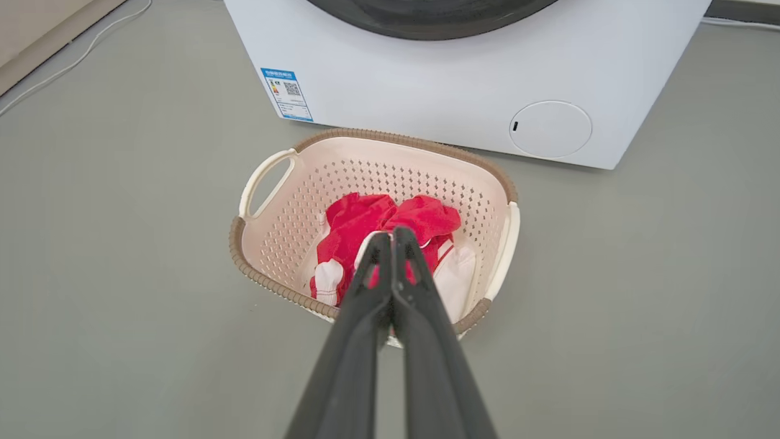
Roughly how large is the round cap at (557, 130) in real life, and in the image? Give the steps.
Physical size ~ 11.3 cm
Endpoints: (510, 125), (591, 134)
Size in pixels = sqrt((591 - 510)**2 + (134 - 125)**2) = 81 px
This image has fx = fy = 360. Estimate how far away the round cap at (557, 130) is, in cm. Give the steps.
Depth = focal length * physical size / size in pixels = 360 * 11.3 / 81 = 50.2 cm
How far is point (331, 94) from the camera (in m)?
0.612
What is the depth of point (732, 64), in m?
0.680
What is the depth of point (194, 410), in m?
0.423
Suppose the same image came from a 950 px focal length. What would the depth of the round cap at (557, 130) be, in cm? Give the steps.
Depth = focal length * physical size / size in pixels = 950 * 11.3 / 81 = 132.5 cm
